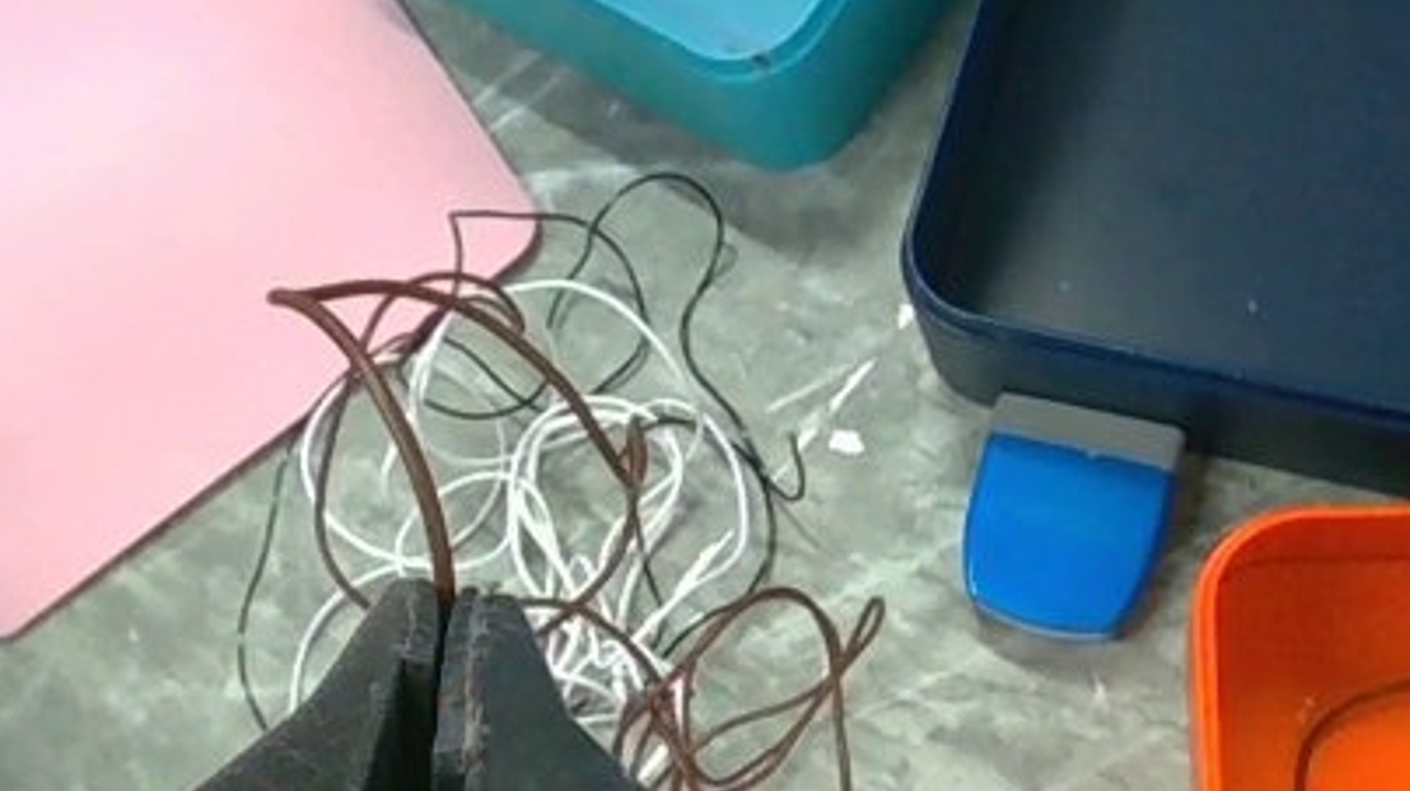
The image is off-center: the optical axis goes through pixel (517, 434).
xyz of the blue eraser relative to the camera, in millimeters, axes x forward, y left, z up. (350, -131, -8)
